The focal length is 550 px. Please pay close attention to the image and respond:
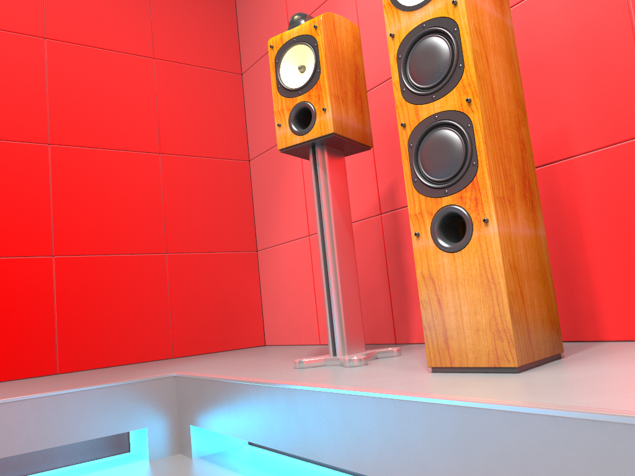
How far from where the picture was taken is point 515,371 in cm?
105

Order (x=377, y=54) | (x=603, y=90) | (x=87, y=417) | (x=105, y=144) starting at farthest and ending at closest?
(x=105, y=144) > (x=377, y=54) > (x=87, y=417) > (x=603, y=90)

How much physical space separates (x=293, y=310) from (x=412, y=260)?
0.85m

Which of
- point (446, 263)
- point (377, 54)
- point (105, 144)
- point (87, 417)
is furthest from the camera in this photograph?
point (105, 144)

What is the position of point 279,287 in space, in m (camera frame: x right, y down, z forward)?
(-0.19, 0.25, 2.76)

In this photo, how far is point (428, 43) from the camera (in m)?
1.19

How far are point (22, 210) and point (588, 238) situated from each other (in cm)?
216

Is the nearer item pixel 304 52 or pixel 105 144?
pixel 304 52

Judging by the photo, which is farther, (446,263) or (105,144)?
(105,144)

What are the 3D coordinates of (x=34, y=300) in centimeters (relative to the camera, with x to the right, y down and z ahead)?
(-118, 26, 230)

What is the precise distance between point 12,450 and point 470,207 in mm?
1358

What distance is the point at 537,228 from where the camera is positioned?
1212 millimetres

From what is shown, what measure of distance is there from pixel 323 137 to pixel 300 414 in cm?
77

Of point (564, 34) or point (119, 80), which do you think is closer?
point (564, 34)

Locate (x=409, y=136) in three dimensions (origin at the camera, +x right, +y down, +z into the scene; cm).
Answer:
(21, -23, 123)

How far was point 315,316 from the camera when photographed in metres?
2.51

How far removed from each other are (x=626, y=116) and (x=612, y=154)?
10 cm

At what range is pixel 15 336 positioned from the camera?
2.24 m

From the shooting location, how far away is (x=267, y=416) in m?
1.30

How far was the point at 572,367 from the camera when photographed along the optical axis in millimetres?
1054

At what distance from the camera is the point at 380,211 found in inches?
84.5

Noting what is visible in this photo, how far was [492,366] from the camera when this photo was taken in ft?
3.53

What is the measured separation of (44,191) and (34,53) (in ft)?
2.07
